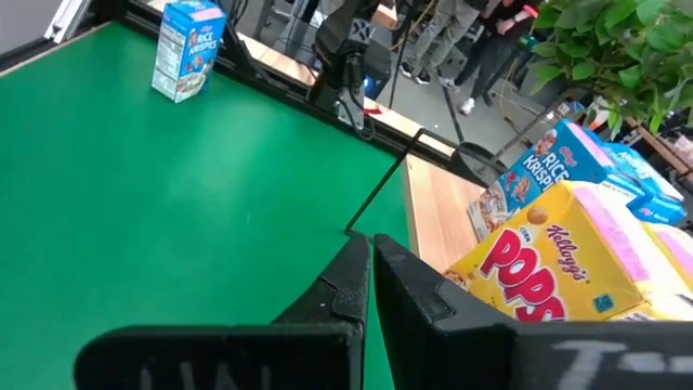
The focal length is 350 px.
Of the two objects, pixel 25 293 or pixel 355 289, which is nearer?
pixel 355 289

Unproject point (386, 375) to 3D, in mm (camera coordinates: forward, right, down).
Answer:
(358, 43, 187)

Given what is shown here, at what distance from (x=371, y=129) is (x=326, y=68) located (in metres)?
0.140

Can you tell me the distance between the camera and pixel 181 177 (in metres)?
0.408

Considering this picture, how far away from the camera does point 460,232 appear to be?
325mm

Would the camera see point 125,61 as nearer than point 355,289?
No

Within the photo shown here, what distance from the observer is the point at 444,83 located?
10.587 feet

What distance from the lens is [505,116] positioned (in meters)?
3.189

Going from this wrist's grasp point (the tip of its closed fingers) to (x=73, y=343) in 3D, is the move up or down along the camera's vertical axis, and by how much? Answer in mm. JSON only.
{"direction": "down", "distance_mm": 94}

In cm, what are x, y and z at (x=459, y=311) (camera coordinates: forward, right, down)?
(6.1, 2.0, 2.1)

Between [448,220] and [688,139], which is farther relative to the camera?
[688,139]

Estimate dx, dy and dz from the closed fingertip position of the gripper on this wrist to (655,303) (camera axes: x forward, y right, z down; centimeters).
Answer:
(1.8, 10.4, 2.2)

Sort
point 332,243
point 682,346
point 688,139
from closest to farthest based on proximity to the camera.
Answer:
point 682,346, point 332,243, point 688,139

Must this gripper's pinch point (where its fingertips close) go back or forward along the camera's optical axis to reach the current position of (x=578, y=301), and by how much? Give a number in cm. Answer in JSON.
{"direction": "forward", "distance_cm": 3.9}

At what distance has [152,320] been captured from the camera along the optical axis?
29.4 cm

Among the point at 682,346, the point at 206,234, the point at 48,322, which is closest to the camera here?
the point at 682,346

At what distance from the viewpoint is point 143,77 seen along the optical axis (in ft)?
1.625

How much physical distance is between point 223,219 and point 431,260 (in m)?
0.236

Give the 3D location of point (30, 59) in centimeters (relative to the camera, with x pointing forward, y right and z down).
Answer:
(42.4, -38.1, -16.3)

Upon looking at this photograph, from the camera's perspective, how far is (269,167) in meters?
0.488

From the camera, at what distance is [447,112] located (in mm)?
2939

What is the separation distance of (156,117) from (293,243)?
0.245 metres

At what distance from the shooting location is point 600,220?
15.3 cm

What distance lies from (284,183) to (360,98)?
8.61 inches

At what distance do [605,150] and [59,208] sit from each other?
1.537 feet

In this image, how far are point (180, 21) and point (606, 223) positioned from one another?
0.462 metres

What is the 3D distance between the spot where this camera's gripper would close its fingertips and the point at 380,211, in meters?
0.428
